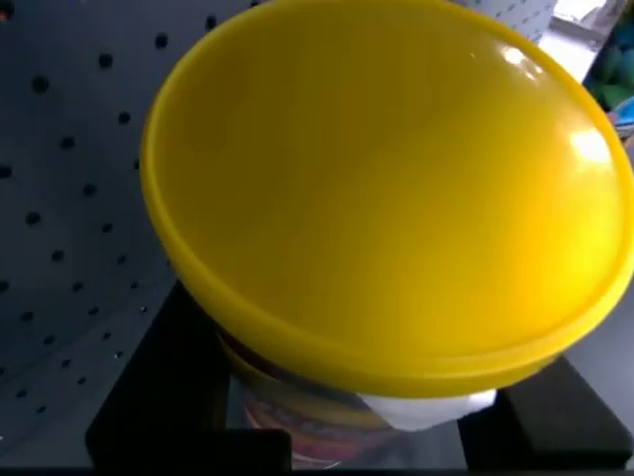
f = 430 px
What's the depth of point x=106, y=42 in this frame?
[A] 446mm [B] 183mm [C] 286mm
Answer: [B]
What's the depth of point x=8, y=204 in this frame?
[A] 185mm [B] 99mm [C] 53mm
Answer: [A]
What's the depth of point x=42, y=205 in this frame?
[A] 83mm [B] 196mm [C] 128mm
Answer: [B]
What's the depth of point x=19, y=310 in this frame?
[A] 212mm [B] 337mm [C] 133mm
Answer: [A]
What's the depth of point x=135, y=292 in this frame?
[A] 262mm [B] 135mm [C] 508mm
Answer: [A]
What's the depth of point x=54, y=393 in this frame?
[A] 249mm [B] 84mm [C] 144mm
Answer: [A]
